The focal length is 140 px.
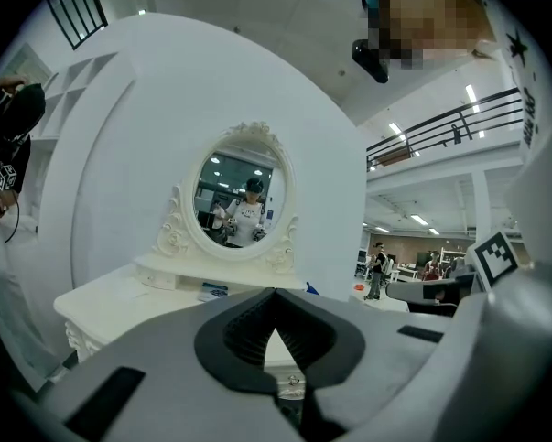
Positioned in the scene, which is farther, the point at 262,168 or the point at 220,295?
the point at 262,168

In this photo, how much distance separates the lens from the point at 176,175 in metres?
0.552

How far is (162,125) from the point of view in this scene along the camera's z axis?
519mm

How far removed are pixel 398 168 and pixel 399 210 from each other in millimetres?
1903

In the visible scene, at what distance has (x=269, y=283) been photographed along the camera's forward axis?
21.95 inches

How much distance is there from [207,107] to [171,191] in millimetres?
504

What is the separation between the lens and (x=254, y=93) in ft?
2.184

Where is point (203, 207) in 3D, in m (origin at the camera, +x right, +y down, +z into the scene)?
(-0.338, -0.065, 0.602)

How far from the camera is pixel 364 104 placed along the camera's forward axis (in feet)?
11.448

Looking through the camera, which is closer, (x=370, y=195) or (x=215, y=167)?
(x=215, y=167)

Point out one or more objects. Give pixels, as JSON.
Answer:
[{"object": "drawer knob", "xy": [294, 382]}]

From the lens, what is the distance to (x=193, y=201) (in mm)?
576

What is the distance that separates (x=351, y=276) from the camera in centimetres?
90.6

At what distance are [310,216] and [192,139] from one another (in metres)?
0.748

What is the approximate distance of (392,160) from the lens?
2.807 m

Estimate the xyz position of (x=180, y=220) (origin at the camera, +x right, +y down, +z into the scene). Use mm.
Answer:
(-415, -4, 535)

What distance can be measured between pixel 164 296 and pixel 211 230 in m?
0.337

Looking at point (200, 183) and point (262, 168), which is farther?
point (262, 168)
